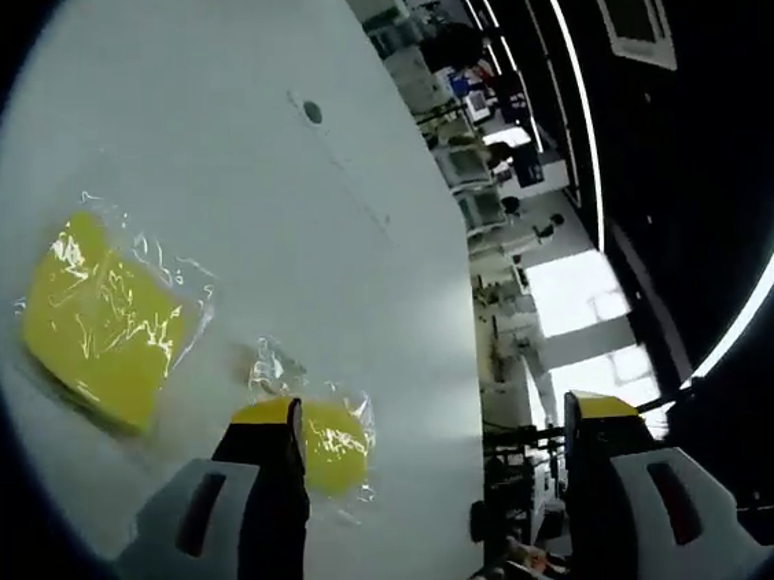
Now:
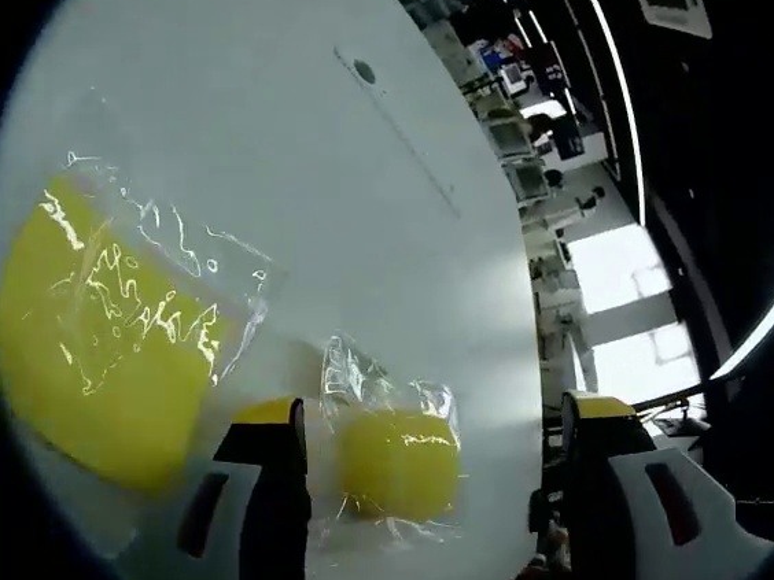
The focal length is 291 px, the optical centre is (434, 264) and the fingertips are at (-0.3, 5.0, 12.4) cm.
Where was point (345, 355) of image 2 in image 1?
[270, 352]
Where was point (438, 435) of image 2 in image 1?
[348, 431]
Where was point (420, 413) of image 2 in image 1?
[332, 408]
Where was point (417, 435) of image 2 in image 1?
[326, 423]
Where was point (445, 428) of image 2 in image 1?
[356, 426]
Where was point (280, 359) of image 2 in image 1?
[222, 353]
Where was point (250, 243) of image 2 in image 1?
[206, 267]
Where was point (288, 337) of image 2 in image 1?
[230, 339]
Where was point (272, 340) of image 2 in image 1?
[217, 340]
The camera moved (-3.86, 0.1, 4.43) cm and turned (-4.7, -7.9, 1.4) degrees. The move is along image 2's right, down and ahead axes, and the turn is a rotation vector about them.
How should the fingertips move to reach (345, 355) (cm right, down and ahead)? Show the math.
In image 1: (270, 352)
Lens distortion: too large to triangulate
Depth by eye ≈ 17.1 cm
Right of the camera ≈ -5.6 cm
Down from the camera ≈ 5.7 cm
Offset = (right, down, depth) - fingertips = (-5.6, 5.7, 17.1) - (-0.3, 5.0, 12.4) = (-5.3, 0.7, 4.7) cm
Between the fingers? no
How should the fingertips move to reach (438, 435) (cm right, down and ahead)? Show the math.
In image 1: (348, 431)
Lens distortion: too large to triangulate
Depth by eye ≈ 16.1 cm
Right of the camera ≈ 0.3 cm
Down from the camera ≈ 10.8 cm
Offset = (right, down, depth) - fingertips = (0.3, 10.8, 16.1) - (-0.3, 5.0, 12.4) = (0.6, 5.8, 3.7) cm
Between the fingers? no
